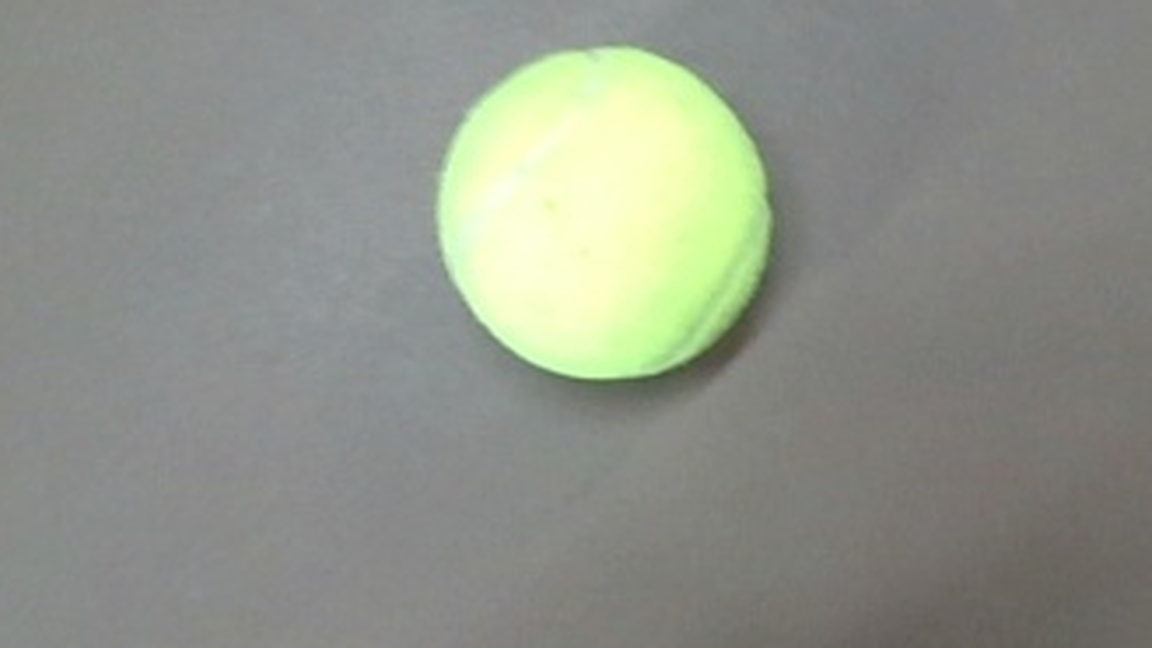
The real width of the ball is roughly 3 inches.
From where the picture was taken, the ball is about 10 inches away.
